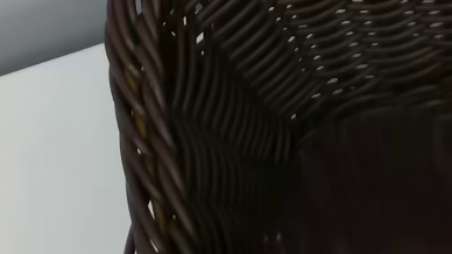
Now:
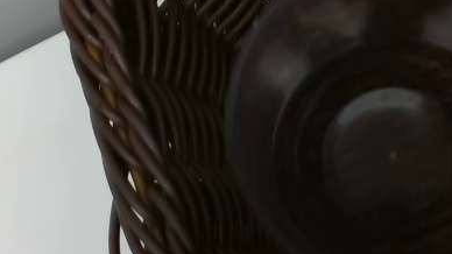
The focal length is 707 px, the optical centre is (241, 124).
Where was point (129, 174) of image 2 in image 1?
[150, 202]
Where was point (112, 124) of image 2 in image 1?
[140, 152]
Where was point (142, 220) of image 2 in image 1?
[159, 253]
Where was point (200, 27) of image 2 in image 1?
[231, 70]
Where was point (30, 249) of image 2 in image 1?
out of view
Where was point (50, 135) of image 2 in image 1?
[56, 150]
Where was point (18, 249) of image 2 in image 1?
out of view
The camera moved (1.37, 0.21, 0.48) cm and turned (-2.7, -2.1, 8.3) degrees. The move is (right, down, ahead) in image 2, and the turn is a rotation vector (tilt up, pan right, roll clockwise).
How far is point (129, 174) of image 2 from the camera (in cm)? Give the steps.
Match in image 1: (150, 202)
Lens distortion: small
Corrected for the turn = (150, 202) rotated by (2.7, 2.1, -8.3) degrees = (186, 179)
Disparity in x = 186 − 129 = 57 px
Pixels from centre = 186 − 241 = -55 px
Depth = (focal length × move right − pixels from centre × move ahead) / disparity = (707 × 1.37 − (-55) × 0.48) / 57 = (968.59 − (-26.4)) / 57 = 994.99 / 57 = 17.5 cm
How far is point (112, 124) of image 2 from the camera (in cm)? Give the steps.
Match in image 1: (140, 152)
Lens distortion: small
Corrected for the turn = (140, 152) rotated by (2.7, 2.1, -8.3) degrees = (169, 131)
Disparity in x = 169 − 112 = 57 px
Pixels from centre = 169 − 241 = -72 px
Depth = (focal length × move right − pixels from centre × move ahead) / disparity = (707 × 1.37 − (-72) × 0.48) / 57 = (968.59 − (-34.56)) / 57 = 1003.15 / 57 = 17.6 cm
